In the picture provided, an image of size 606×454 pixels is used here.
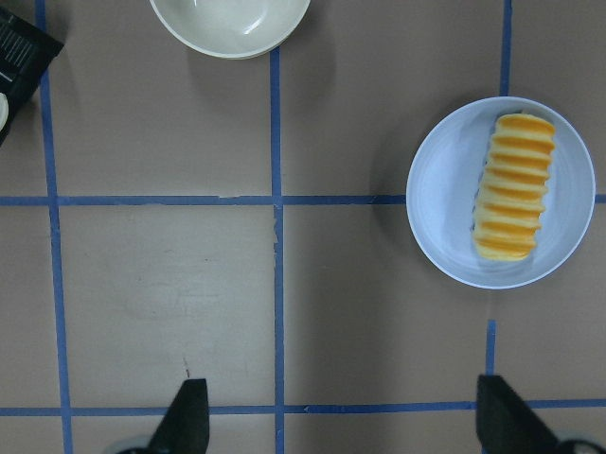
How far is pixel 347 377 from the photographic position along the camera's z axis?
49.9 cm

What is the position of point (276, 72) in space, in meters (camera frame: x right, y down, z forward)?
(-0.031, -0.164, 0.461)

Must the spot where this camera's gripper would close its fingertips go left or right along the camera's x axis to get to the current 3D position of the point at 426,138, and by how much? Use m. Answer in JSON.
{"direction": "right", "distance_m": 0.109}

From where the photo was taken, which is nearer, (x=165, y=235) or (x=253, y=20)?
(x=253, y=20)

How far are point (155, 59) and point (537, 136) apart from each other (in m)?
0.393

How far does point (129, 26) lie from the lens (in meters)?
0.452

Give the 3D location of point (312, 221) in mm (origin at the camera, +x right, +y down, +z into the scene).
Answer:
(8, -8, 479)

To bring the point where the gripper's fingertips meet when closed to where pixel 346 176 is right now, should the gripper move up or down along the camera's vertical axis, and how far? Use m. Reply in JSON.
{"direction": "up", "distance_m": 0.114}

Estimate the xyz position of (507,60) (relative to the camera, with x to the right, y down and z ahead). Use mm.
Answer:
(214, -179, 466)

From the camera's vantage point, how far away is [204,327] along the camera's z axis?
0.489 m

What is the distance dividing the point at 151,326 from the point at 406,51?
0.406 meters

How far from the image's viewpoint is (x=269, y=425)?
19.81 inches

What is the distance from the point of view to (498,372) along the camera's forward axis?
1.652ft

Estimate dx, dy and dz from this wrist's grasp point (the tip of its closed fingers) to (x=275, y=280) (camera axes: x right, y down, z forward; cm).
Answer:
(-4.6, 0.0, 32.5)

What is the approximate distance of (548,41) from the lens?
1.524 ft

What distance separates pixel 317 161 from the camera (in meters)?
0.472

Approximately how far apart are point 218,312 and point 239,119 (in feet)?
0.695

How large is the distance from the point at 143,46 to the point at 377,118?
0.255 metres

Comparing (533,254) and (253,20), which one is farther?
(533,254)

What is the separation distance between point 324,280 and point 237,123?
19.4 centimetres

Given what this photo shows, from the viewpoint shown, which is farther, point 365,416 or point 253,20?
point 365,416

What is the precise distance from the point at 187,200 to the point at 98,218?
0.099 metres

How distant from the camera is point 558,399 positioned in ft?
1.672

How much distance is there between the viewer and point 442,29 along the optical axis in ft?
1.510

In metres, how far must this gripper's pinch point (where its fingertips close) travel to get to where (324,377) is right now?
0.357
